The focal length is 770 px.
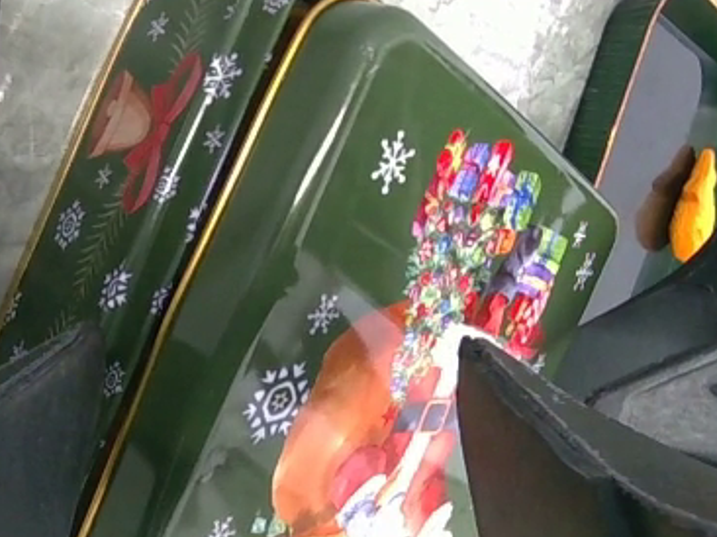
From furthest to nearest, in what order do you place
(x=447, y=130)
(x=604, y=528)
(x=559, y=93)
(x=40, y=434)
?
(x=559, y=93)
(x=447, y=130)
(x=40, y=434)
(x=604, y=528)

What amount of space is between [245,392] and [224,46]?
0.225 feet

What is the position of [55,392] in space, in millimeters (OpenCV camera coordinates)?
(-49, 20, 121)

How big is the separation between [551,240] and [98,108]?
13.0 centimetres

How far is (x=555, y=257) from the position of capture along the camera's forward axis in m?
0.232

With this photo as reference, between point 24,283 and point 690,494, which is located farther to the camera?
point 24,283

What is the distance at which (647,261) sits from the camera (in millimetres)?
447

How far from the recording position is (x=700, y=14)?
36.5 centimetres

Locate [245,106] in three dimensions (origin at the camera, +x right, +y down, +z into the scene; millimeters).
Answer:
(-22, -31, 145)

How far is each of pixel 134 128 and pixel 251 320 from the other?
5.3cm

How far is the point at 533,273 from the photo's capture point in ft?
0.738

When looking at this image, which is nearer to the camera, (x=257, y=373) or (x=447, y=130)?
(x=257, y=373)

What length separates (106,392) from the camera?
5.81 inches

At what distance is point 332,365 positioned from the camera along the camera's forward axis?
164 millimetres

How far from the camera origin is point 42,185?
0.178 metres

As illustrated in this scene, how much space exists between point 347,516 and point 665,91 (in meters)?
0.298

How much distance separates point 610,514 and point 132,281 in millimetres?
103

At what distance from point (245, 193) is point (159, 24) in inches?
2.01

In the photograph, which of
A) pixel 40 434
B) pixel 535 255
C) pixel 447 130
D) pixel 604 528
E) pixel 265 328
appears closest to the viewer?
pixel 604 528

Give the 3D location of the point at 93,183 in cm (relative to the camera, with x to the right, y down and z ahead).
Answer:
(-5.9, -1.9, 16.5)

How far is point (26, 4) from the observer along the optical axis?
0.162 m

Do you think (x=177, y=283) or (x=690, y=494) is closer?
(x=690, y=494)

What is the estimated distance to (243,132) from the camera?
145 millimetres
